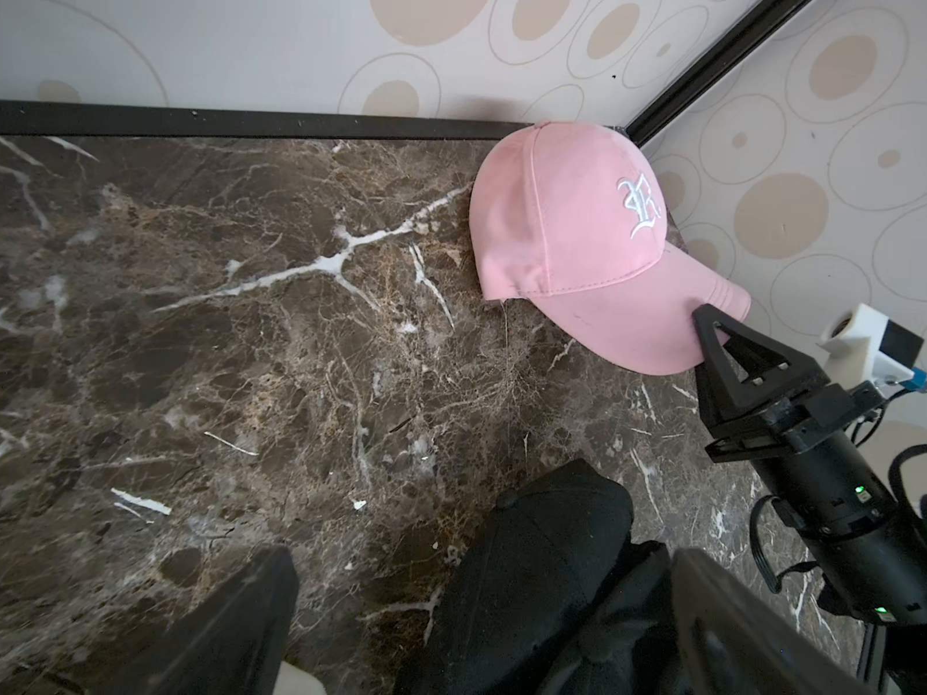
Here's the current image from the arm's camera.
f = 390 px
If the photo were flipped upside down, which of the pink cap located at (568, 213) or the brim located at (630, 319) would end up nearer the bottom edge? The pink cap
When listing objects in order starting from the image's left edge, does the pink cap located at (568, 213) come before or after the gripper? After
